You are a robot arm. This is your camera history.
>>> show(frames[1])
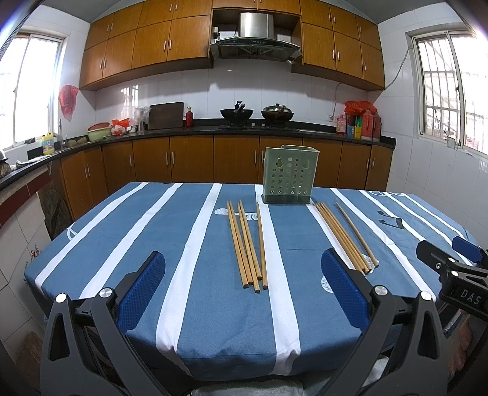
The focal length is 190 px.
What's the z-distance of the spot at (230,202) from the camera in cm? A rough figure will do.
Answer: 48 cm.
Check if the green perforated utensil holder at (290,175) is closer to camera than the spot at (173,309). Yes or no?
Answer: No.
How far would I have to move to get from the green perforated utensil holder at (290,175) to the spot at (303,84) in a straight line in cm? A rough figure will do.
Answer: 198 cm.
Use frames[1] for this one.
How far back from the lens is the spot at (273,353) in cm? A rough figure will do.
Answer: 14 cm.
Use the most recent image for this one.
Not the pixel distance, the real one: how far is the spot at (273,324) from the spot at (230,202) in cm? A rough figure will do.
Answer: 34 cm.
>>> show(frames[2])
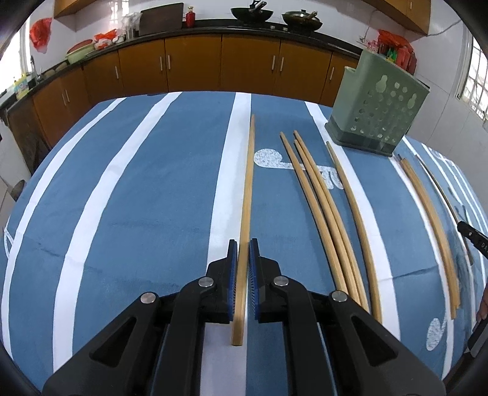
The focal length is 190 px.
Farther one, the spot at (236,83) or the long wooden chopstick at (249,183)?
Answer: The spot at (236,83).
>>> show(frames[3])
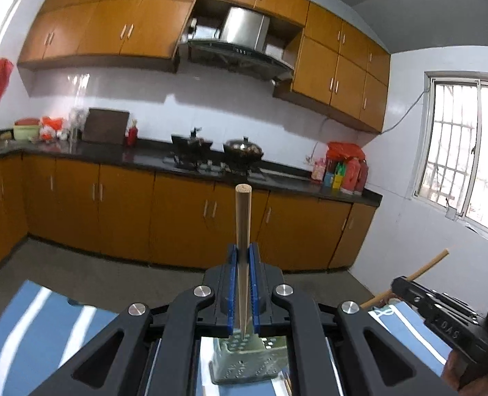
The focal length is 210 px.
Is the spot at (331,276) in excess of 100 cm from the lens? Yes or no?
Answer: Yes.
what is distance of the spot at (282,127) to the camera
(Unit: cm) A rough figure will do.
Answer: 193 cm.
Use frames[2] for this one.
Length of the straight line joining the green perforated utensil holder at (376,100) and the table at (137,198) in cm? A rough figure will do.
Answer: 30 cm.
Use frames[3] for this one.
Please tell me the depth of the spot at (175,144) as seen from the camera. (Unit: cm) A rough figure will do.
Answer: 144 cm.
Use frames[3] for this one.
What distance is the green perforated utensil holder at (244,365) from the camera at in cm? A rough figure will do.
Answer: 25 cm.
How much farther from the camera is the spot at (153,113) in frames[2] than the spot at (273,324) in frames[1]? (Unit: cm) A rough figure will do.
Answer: 8 cm.
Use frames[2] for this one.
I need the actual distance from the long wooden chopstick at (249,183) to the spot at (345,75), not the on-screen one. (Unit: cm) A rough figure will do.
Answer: 20 cm.
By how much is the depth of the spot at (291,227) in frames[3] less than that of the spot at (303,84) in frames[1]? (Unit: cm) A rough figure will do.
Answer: 25 cm.
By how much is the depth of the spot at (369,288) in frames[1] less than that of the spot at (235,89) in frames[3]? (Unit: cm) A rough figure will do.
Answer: 165 cm.
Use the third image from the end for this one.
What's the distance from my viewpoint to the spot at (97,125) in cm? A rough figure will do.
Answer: 157 cm.
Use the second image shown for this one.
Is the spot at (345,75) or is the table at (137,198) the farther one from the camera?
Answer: The spot at (345,75).
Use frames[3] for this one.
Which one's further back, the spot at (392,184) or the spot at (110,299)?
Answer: The spot at (392,184).
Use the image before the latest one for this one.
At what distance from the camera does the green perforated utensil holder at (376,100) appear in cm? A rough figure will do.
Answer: 18 cm.
